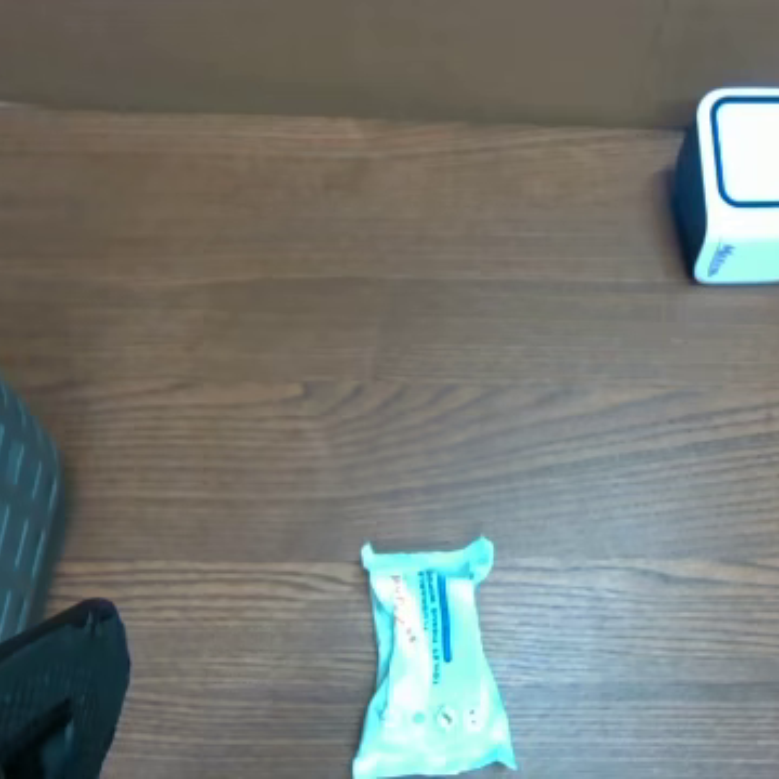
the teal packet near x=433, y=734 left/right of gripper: Left
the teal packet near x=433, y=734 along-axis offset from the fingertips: 7.0 in
